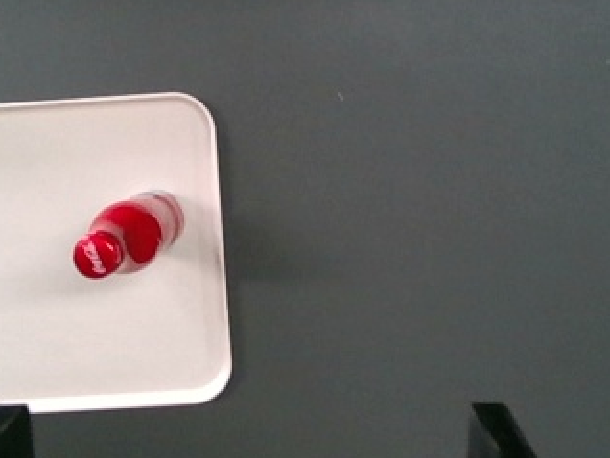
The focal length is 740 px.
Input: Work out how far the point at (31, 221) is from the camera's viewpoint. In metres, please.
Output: 0.626 m.
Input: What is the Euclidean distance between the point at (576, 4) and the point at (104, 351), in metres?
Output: Estimated: 0.501 m.
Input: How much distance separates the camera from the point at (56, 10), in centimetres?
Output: It's 60.7 cm away.
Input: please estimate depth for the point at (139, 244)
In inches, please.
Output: Close to 19.0 in.
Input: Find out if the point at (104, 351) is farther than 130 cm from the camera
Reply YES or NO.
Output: NO
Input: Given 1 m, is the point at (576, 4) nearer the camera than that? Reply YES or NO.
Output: YES
